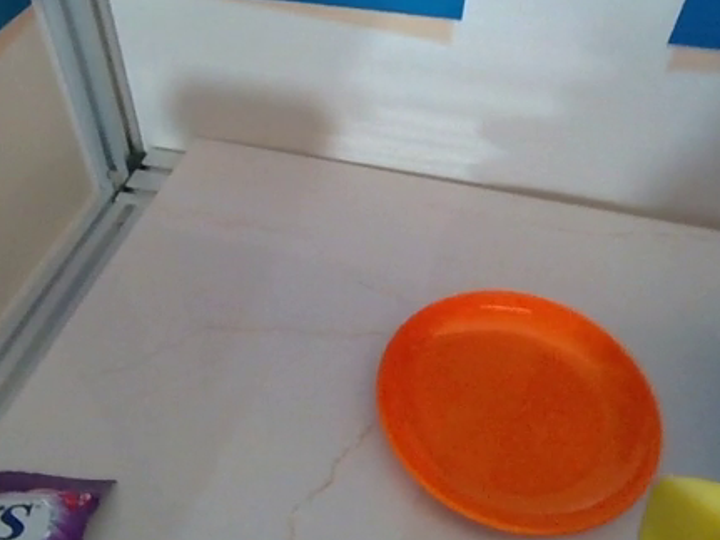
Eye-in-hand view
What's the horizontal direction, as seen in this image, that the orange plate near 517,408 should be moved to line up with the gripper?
left

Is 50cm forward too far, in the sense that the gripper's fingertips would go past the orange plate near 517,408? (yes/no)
yes

